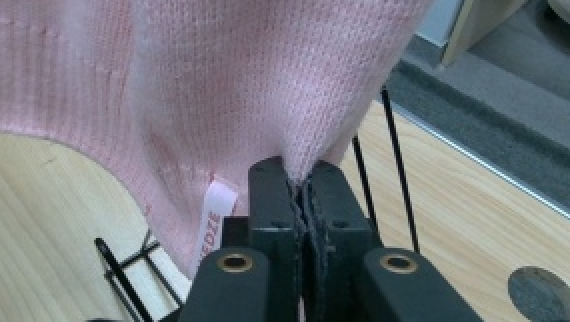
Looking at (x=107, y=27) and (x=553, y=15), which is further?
(x=553, y=15)

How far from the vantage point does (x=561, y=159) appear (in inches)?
47.79

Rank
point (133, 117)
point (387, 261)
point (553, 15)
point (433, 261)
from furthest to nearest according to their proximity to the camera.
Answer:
point (553, 15) > point (433, 261) > point (133, 117) > point (387, 261)

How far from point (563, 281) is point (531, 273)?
0.077 feet

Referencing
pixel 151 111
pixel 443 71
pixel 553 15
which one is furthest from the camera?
pixel 553 15

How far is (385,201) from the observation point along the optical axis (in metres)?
0.39

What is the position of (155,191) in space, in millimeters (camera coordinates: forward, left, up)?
(169, 51, -12)

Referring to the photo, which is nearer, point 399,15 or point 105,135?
point 399,15

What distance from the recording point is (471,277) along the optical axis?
34.8 cm

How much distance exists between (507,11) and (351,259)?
177.1cm

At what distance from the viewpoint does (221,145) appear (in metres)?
0.14

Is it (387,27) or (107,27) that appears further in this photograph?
(107,27)

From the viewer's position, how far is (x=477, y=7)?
134.2 centimetres

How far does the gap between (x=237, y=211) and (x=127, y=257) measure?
0.24m

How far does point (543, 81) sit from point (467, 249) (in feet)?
4.24

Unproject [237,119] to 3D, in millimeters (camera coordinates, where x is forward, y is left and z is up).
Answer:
(127, 14, 12)

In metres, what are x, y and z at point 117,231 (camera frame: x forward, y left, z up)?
(0.357, 0.142, -0.059)

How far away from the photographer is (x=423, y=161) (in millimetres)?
425

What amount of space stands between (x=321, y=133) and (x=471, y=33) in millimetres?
1515

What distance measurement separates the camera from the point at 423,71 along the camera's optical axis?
1.44 metres

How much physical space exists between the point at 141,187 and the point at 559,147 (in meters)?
1.34

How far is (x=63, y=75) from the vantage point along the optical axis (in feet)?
0.51

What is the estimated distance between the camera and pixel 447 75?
1.43 metres
